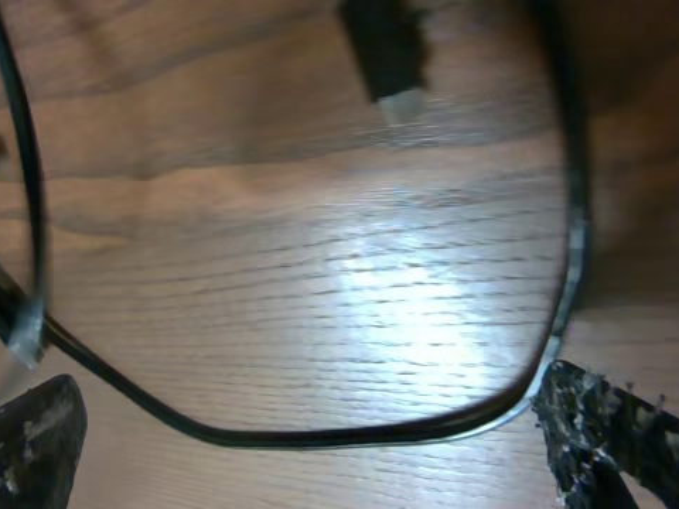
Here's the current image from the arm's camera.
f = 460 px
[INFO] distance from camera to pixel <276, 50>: 11 centimeters
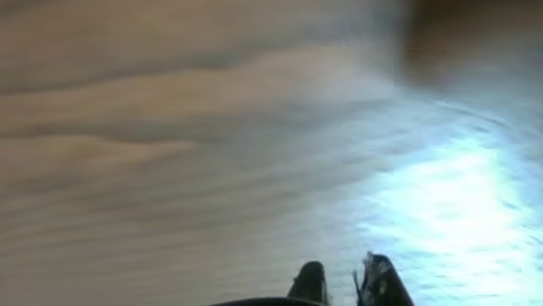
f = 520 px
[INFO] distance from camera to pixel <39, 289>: 22 centimeters
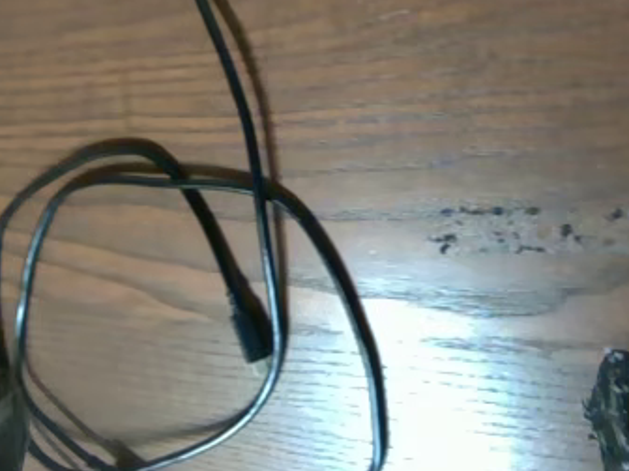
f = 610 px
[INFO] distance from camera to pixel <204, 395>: 28 centimeters
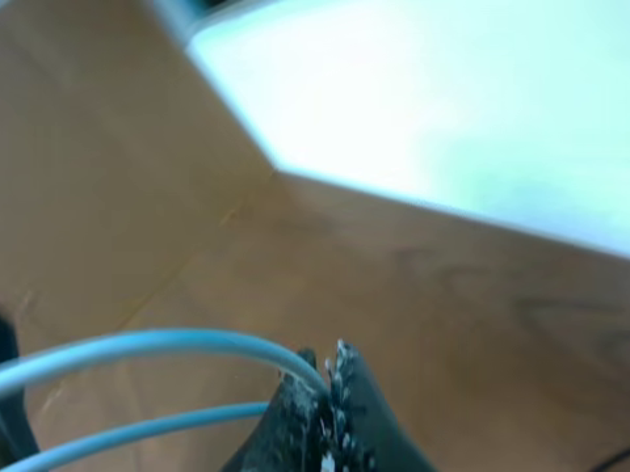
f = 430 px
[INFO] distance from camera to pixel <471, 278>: 56 centimeters
